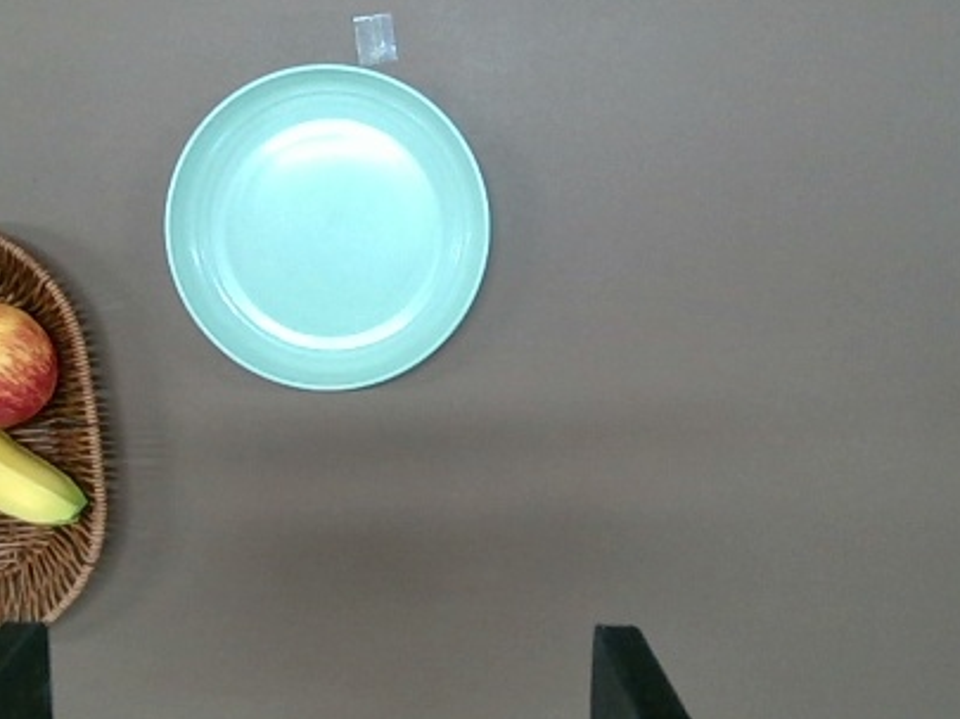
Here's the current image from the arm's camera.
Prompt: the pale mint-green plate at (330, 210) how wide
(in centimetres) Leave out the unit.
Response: 19.7

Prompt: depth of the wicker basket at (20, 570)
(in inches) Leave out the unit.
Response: 23.8

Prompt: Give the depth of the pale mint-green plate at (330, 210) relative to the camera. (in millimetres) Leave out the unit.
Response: 574

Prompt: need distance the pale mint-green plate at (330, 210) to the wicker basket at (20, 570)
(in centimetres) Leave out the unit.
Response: 31.5

